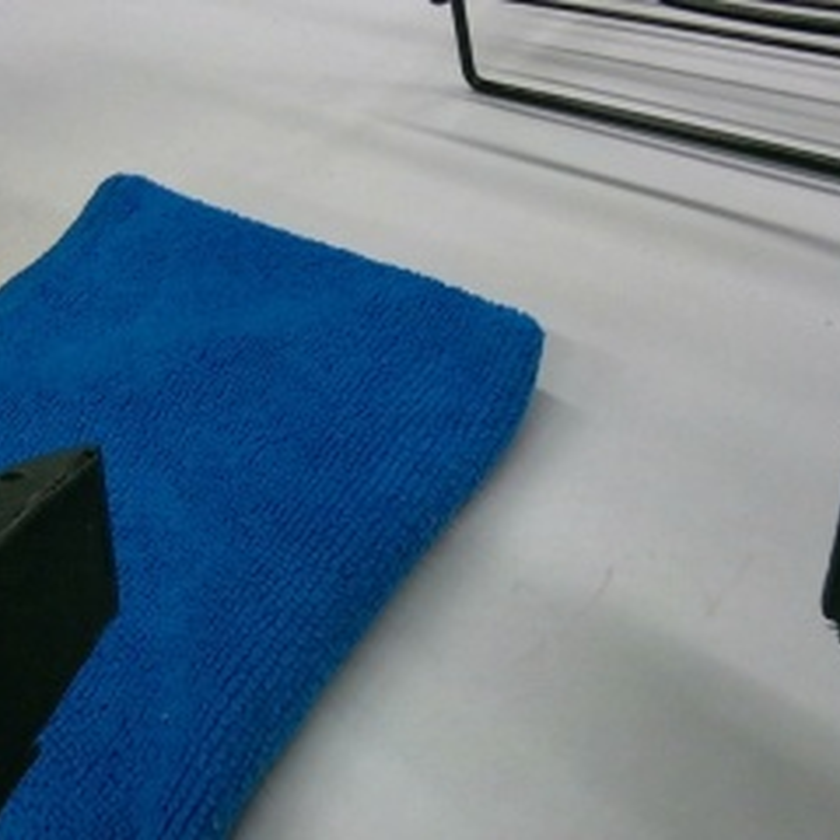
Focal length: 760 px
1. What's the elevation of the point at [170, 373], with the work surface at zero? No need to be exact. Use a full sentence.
Measured up from the work surface, the point at [170, 373] is at 16 mm.
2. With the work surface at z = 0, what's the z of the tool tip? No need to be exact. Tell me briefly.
The fingertips are 45 mm off the work surface.
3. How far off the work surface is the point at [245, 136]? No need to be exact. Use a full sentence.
Relative to the work surface, the height of the point at [245, 136] is 0 mm.
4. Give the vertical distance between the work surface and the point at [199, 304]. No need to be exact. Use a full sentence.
Measured up from the work surface, the point at [199, 304] is at 15 mm.
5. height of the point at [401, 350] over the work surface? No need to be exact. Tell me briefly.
The point at [401, 350] is 15 mm above the work surface.
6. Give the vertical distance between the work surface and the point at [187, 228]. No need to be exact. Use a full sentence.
Relative to the work surface, the height of the point at [187, 228] is 19 mm.
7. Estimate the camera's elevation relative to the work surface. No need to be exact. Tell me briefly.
The camera is 139 mm above the work surface.
